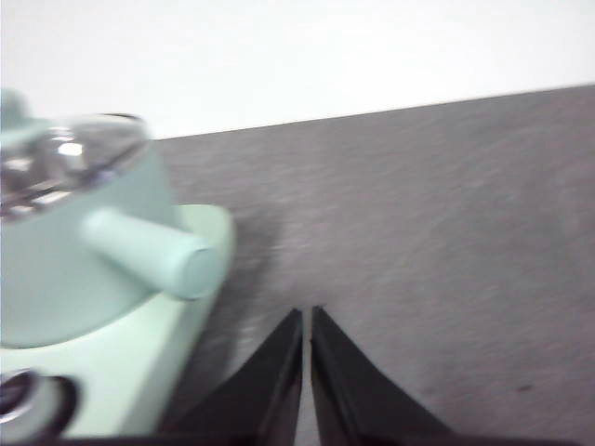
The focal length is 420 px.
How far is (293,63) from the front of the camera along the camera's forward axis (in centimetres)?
66.8

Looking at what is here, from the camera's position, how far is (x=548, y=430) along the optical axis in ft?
0.69

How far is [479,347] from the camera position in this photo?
260mm

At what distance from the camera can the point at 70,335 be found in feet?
0.82

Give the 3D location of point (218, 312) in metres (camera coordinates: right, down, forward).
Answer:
(-0.069, 0.072, 0.331)

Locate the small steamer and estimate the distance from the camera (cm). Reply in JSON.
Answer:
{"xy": [65, 252], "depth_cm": 23.0}

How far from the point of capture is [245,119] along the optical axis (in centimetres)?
72.7

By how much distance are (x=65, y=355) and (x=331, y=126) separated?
1.671 ft

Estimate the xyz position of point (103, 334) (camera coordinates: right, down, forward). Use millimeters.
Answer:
(-119, 67, 250)

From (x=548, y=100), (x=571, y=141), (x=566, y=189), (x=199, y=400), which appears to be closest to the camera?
(x=199, y=400)

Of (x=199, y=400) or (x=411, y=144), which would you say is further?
(x=411, y=144)

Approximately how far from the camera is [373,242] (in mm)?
375

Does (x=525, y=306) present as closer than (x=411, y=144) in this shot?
Yes

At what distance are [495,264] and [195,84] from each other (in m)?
0.57

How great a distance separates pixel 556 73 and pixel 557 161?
254 mm

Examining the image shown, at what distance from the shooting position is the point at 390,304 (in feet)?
1.00

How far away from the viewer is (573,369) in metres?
0.24

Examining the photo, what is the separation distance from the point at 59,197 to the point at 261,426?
0.20m
